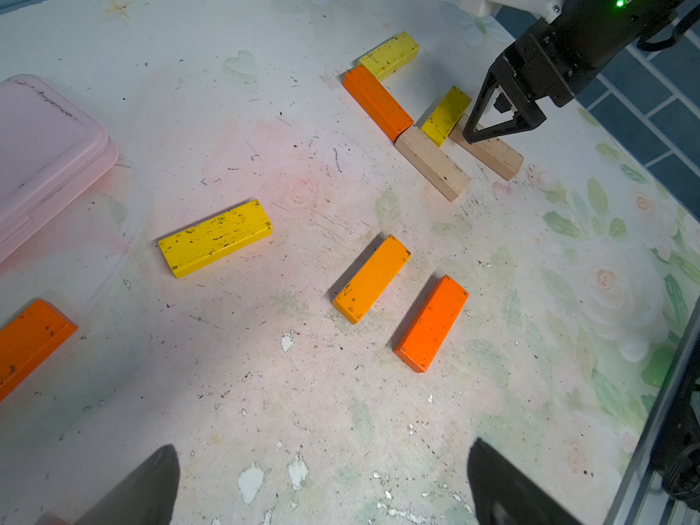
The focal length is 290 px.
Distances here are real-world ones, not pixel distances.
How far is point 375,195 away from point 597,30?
0.200 m

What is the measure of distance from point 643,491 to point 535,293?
19.7 centimetres

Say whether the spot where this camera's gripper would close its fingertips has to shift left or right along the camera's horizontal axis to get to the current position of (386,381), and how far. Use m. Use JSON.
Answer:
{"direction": "right", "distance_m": 0.039}

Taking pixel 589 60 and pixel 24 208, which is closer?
pixel 24 208

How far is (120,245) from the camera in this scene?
22.5 centimetres

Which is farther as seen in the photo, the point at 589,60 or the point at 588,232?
the point at 588,232

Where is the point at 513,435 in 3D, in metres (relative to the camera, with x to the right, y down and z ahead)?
(0.148, 0.148, 0.276)

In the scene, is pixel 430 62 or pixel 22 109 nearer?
pixel 22 109

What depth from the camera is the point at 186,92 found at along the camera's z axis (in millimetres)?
287

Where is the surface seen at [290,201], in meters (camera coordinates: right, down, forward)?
(-0.059, -0.053, 0.282)

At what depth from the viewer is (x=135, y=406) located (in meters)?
0.195

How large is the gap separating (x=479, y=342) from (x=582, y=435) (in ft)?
0.428

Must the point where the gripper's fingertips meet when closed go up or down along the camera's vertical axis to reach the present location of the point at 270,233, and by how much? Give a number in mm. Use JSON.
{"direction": "up", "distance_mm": 79}

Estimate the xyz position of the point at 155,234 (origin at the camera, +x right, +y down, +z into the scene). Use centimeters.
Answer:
(-16.5, -2.2, 23.6)

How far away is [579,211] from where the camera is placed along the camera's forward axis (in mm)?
399

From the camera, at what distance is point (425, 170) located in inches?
13.09

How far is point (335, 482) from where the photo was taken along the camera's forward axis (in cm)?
21.9

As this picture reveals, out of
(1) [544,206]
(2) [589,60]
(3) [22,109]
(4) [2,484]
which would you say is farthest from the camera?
(1) [544,206]

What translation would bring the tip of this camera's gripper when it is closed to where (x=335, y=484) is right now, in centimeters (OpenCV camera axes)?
(-0.3, 10.4, 12.7)

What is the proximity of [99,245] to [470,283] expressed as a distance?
33.8 cm

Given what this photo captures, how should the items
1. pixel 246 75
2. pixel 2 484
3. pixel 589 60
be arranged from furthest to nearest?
pixel 246 75 > pixel 589 60 > pixel 2 484

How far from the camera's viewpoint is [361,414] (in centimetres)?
24.0

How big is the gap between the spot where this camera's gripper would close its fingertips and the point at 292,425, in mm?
150

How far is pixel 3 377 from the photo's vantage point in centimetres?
16.8

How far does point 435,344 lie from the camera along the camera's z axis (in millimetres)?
265

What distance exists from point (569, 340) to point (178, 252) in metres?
0.392

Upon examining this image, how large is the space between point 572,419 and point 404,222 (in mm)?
243
